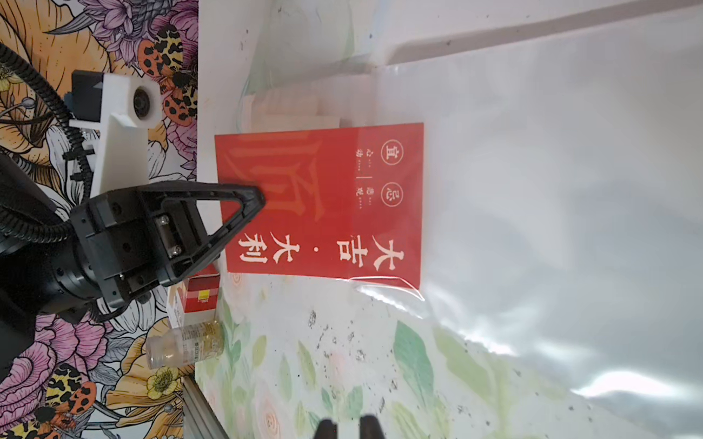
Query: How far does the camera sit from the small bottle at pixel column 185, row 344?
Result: 19.4 inches or so.
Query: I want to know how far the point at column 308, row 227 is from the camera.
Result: Somewhere near 9.8 inches.
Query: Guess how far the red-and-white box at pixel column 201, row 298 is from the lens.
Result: I'd estimate 20.7 inches.
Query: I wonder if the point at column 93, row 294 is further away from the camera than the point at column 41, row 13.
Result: no
